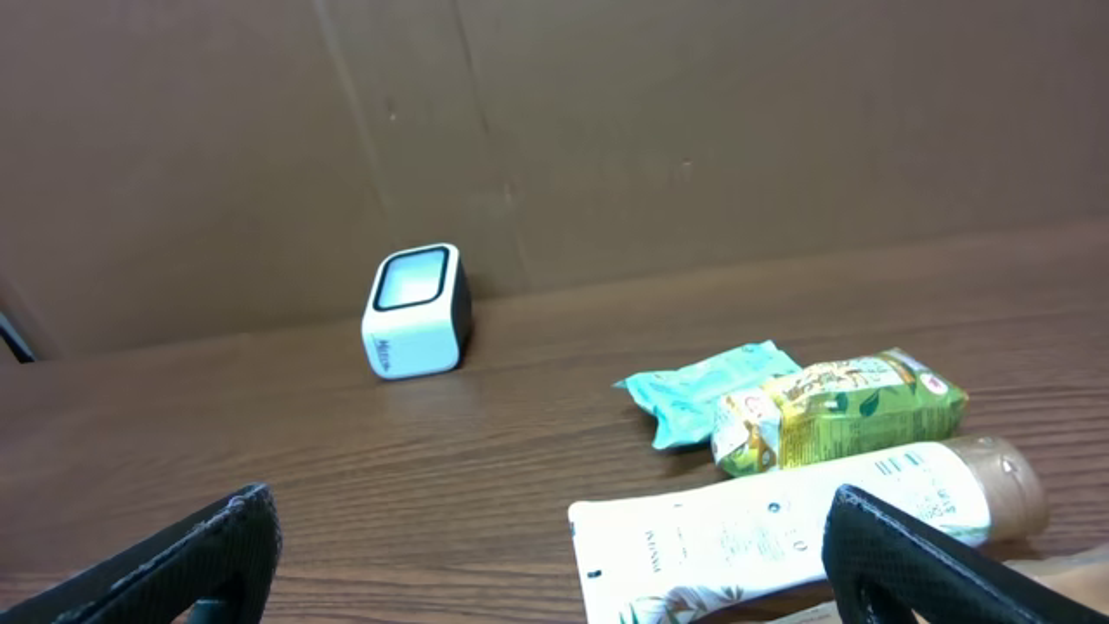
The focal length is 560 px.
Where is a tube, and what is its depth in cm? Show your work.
Pixel: (690, 552)
Edges: (578, 571), (1043, 490)
Apparent size = √((1043 − 578)² + (571 − 490)²) = 472 px
Actual size ≈ 21.1 cm
Distance = focal length × actual size / apparent size = 560 × 21.1 / 472 = 25.0 cm
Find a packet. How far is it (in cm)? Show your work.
Pixel: (856, 406)
Edges: (714, 432), (956, 386)
Apparent size = √((956 − 714)² + (432 − 386)²) = 246 px
Actual size ≈ 13.5 cm
Distance = focal length × actual size / apparent size = 560 × 13.5 / 246 = 30.7 cm
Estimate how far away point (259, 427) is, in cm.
51.8
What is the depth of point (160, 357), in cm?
74.4
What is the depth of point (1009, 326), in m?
0.404
